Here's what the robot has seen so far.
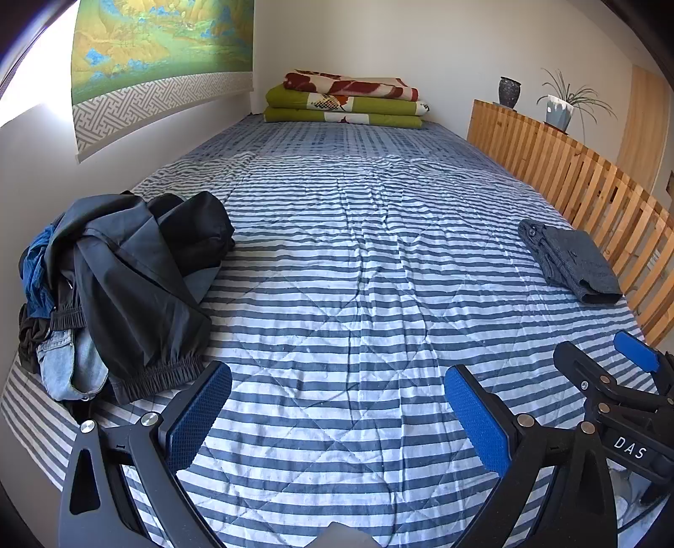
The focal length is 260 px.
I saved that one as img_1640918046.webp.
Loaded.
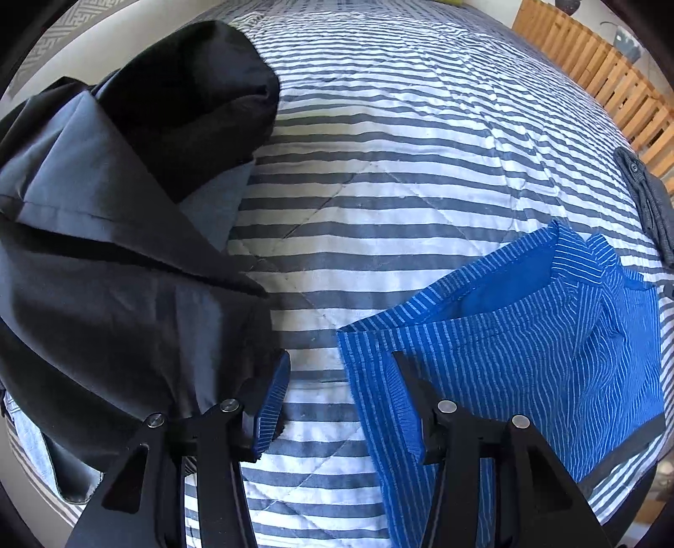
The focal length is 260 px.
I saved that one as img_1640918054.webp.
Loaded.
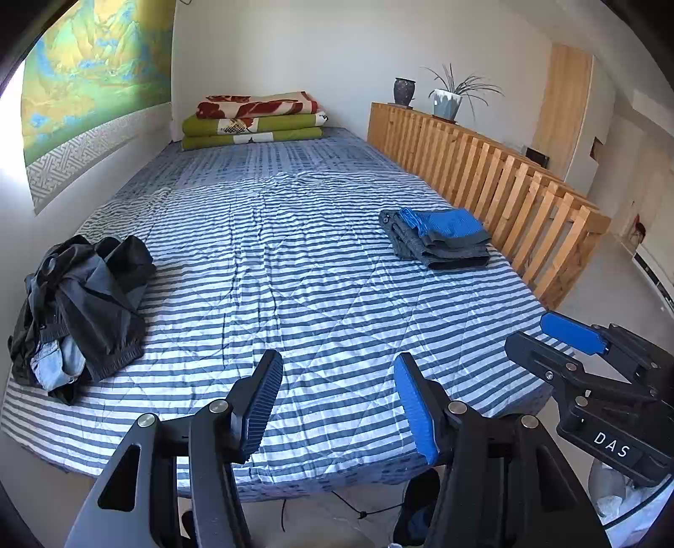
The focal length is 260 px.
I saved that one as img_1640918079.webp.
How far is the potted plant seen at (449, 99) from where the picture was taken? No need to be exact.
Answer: 29 inches
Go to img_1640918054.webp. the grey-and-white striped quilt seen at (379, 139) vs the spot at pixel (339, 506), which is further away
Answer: The grey-and-white striped quilt seen at (379, 139)
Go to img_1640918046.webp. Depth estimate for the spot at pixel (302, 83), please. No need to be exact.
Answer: 37 inches
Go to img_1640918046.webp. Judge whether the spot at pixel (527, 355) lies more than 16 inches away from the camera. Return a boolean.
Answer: False
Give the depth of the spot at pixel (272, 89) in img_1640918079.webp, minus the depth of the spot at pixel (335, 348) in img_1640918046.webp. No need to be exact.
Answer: 38 inches
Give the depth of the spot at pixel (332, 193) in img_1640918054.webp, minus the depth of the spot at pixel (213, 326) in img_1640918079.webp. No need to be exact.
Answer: -8 inches
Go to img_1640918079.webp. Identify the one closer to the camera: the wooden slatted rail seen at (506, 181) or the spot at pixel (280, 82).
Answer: The wooden slatted rail seen at (506, 181)
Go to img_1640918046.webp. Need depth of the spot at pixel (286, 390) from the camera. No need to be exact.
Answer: 8 inches
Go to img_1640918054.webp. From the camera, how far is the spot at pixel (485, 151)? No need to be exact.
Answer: 7 inches
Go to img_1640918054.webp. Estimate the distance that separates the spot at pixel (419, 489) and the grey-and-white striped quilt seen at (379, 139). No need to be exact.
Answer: 9 inches
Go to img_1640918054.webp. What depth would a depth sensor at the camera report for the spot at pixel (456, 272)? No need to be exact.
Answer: 6 inches
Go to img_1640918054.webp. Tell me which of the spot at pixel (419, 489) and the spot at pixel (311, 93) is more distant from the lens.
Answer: The spot at pixel (311, 93)
